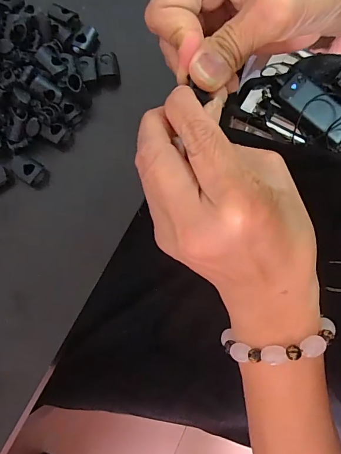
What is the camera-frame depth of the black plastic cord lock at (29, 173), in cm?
23.7
